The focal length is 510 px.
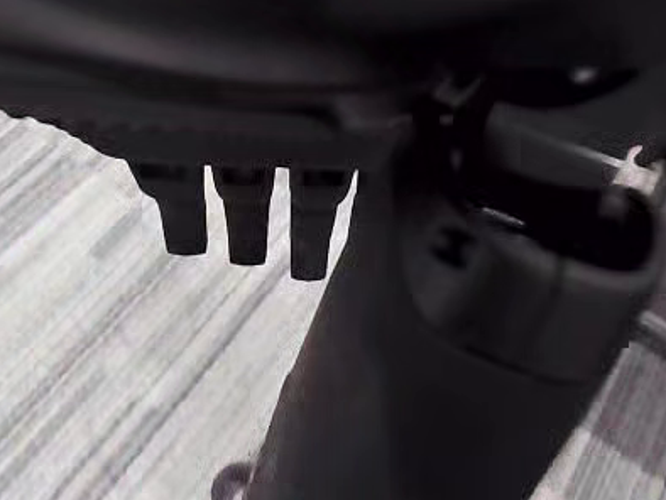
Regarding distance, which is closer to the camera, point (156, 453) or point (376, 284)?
point (376, 284)

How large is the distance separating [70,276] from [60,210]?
0.100 metres

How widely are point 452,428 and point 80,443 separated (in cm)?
60.3

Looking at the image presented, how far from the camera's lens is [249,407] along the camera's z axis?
59.8cm

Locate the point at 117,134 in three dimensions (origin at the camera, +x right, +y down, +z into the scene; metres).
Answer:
(-0.030, -0.016, 0.071)

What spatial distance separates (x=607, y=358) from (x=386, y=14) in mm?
52

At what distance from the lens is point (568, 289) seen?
62 millimetres

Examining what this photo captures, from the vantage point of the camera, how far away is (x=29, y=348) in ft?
1.955

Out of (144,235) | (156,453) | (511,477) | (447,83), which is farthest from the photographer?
(144,235)

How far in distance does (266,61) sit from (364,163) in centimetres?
2.6

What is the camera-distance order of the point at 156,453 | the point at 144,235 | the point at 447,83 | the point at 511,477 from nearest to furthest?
the point at 447,83, the point at 511,477, the point at 156,453, the point at 144,235

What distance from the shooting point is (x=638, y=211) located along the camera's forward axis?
0.066 m

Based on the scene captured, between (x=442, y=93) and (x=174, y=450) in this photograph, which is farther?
(x=174, y=450)

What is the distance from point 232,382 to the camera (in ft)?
1.997

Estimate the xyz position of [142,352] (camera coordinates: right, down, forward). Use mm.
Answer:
(-235, 127, 611)

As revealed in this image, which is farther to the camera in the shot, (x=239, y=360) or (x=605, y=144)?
(x=239, y=360)

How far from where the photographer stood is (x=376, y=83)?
0.055 metres

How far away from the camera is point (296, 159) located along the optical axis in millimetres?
78

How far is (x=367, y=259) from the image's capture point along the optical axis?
0.076m

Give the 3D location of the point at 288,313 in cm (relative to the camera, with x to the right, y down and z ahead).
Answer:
(-5.9, 8.4, 65.7)

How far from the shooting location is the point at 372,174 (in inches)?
2.94

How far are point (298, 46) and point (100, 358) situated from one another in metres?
0.635

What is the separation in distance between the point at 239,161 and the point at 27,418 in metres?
0.623
